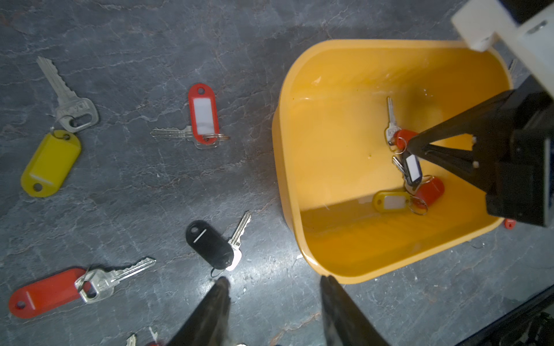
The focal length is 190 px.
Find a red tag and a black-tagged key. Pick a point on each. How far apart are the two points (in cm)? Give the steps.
Red tag: at (202, 107), depth ≈ 16.9 cm
Black-tagged key: at (205, 239), depth ≈ 17.1 cm
Gap in the image plane ≈ 10.9 cm
Depth gap = 17.1 - 16.9 = 0.2 cm
Total distance = √(gap in the image plane² + depth gap²) = √(10.9² + 0.2²) = 10.9 cm
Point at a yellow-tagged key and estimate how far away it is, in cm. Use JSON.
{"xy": [389, 201], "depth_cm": 22.3}
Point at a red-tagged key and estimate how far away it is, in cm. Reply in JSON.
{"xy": [47, 296], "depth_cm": 14.2}
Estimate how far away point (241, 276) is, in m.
0.185
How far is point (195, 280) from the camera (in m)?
0.173
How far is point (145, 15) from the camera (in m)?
0.156
